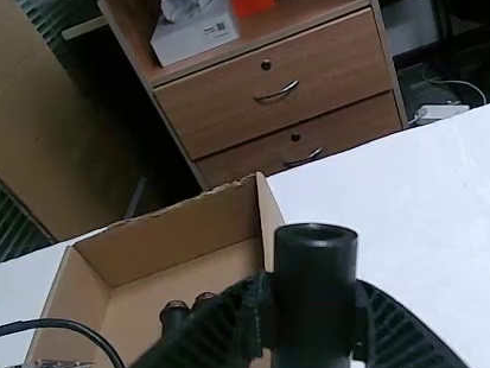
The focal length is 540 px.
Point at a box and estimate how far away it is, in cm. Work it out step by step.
Position in the image: (177, 40)
Endpoints: (152, 44), (233, 12)
Span in pixels = √((233 − 152)² + (44 − 12)²) = 87 px
Actual span ≈ 15.6 cm
Distance = focal length × actual span / span in pixels = 540 × 15.6 / 87 = 96.8 cm
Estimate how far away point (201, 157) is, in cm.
103.6
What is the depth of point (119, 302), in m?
0.37
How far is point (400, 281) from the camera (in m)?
0.31
